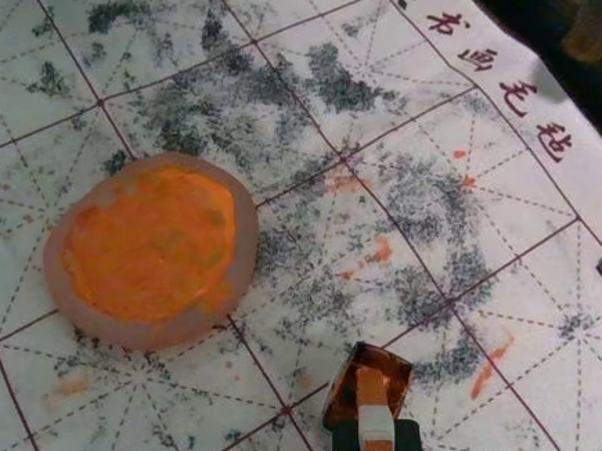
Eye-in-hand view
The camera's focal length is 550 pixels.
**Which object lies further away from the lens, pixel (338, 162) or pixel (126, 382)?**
Pixel (338, 162)

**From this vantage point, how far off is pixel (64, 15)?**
Approximately 34.8 cm

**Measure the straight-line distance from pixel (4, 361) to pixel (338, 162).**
Approximately 19.3 cm

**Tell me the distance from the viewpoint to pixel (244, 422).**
Approximately 24.6 cm

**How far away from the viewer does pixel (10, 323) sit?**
Approximately 26.7 cm

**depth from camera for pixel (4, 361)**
Approximately 25.7 cm

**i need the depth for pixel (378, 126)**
Approximately 32.1 cm

